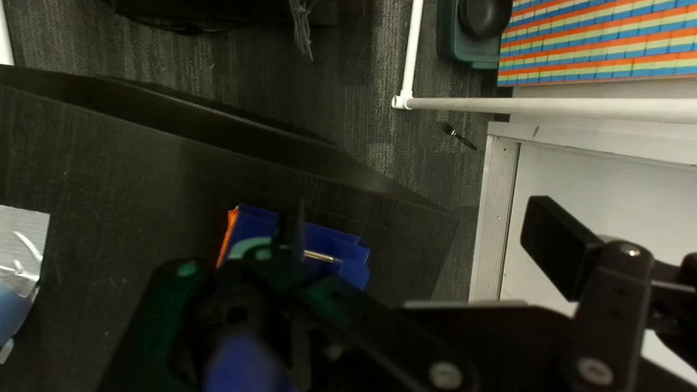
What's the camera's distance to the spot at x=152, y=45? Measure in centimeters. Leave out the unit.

112.9

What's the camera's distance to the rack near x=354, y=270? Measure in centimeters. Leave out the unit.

30.6

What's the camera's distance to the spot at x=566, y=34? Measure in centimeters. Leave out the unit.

106.7

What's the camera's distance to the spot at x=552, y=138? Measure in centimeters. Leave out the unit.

124.9

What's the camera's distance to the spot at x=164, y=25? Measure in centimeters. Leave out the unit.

110.5

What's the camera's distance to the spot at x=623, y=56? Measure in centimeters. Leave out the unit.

93.5

